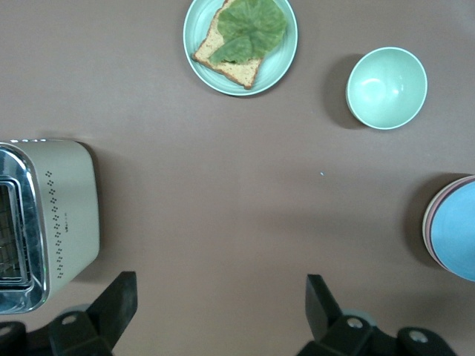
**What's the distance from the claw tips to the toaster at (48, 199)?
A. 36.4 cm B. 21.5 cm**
A. 36.4 cm

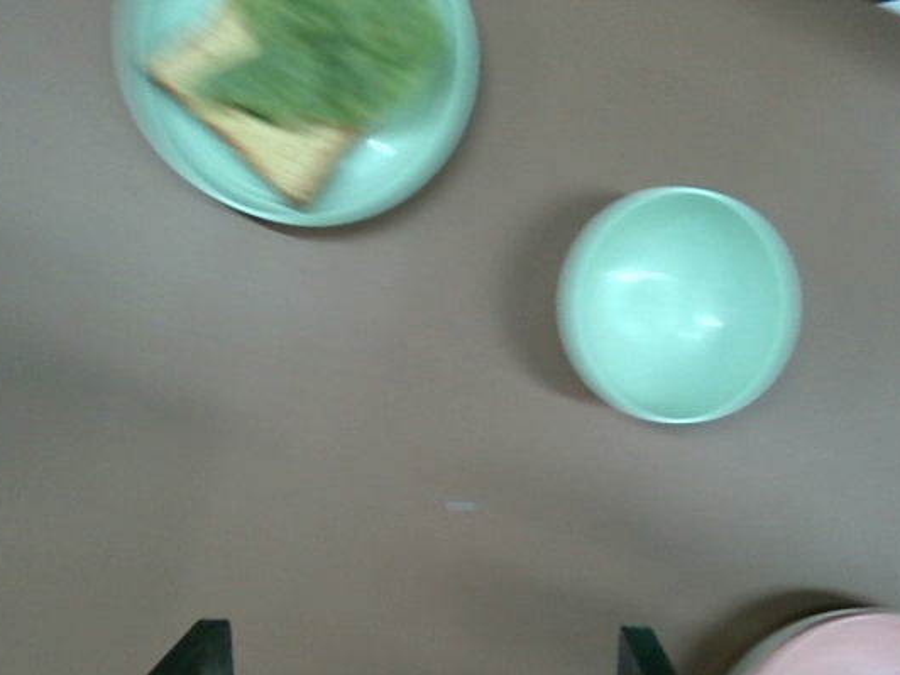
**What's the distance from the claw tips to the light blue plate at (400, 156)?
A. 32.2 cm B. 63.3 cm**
A. 32.2 cm

